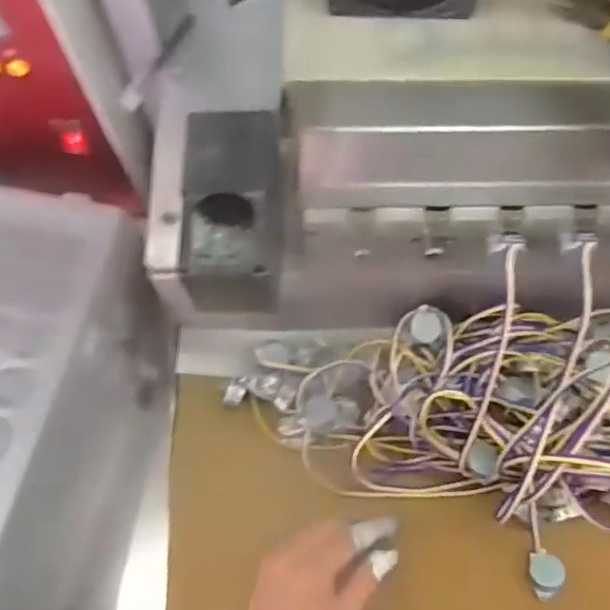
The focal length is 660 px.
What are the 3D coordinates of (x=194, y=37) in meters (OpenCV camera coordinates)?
(-0.087, -0.213, 0.537)

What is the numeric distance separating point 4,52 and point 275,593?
0.417 meters

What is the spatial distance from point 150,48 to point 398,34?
0.199 meters

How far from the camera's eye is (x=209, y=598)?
0.478 metres

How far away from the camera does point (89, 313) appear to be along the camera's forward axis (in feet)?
1.543

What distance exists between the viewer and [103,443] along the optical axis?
20.78 inches

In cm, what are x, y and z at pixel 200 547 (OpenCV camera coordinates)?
(-7.8, 18.2, 49.0)

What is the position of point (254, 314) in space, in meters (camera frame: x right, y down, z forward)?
(-0.041, 0.008, 0.545)

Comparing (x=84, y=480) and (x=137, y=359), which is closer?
(x=84, y=480)

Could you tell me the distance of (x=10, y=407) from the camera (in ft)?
1.496

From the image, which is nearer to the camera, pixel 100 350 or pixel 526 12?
pixel 526 12

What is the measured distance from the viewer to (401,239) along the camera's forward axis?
0.401 m

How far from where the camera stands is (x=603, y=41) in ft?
1.316

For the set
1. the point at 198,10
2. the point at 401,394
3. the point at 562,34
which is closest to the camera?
the point at 562,34

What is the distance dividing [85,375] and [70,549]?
13.8 cm

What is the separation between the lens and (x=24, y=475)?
425mm

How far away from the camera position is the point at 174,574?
480 millimetres

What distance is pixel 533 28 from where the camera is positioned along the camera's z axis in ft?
1.359

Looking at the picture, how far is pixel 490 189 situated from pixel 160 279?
0.743 ft

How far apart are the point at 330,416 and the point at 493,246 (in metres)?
0.168

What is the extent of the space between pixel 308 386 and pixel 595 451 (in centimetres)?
21.7

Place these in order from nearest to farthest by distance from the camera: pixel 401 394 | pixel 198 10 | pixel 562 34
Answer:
pixel 562 34 → pixel 401 394 → pixel 198 10

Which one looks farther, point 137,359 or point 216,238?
point 137,359
